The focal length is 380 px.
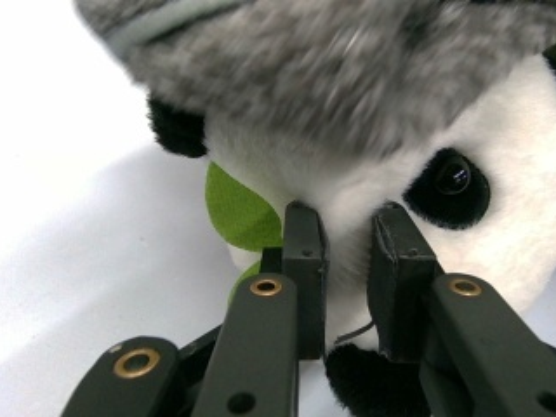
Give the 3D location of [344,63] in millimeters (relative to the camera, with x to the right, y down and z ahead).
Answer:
(16, -35, 89)

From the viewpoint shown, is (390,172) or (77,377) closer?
(390,172)

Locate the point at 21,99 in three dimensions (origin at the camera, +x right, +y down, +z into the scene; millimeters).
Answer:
(-133, -57, 206)

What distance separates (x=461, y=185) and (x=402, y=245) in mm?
36

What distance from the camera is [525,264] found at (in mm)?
99

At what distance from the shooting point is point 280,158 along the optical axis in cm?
10.5

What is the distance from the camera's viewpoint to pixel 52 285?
0.152m

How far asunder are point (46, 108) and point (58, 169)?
0.143 feet

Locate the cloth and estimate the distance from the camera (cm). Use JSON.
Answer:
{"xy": [332, 59], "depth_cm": 8.9}

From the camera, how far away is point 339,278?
9.8 cm

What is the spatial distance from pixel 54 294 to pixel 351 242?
12.0 centimetres

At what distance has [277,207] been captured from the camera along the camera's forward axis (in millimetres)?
111

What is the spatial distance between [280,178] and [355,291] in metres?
0.036

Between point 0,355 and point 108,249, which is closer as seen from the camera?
point 0,355

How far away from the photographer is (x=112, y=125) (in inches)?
8.12

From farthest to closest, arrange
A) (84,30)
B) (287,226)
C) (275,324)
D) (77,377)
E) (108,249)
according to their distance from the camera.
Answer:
1. (84,30)
2. (108,249)
3. (77,377)
4. (287,226)
5. (275,324)

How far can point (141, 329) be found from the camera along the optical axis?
5.82 inches

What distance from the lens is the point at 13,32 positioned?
236 mm
